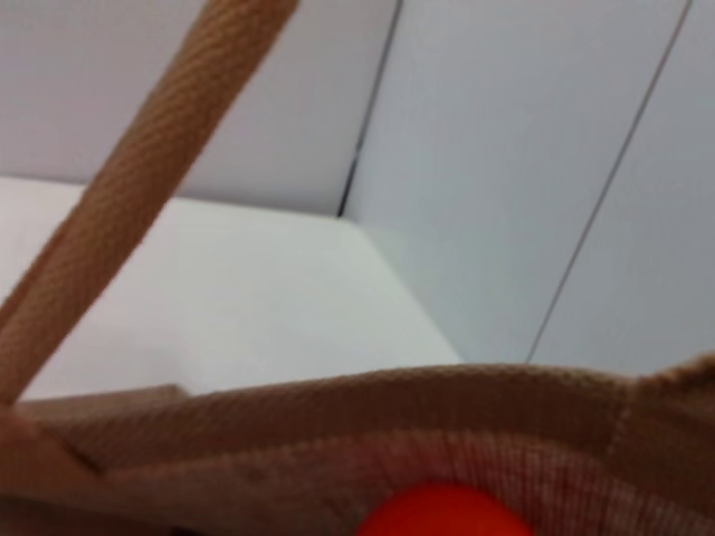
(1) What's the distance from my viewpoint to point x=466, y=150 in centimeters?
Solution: Depth: 63.7 centimeters.
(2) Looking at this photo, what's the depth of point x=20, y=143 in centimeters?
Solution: 68.4 centimeters or so.
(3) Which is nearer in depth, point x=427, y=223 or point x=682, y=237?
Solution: Point x=682, y=237, by the look of it.
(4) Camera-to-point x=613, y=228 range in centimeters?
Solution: I'd estimate 46.9 centimeters.
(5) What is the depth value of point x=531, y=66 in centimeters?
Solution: Maybe 55.8 centimeters.
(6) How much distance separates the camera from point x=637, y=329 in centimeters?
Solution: It's about 44.7 centimeters away.
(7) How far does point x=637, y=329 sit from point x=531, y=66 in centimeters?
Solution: approx 23.8 centimeters
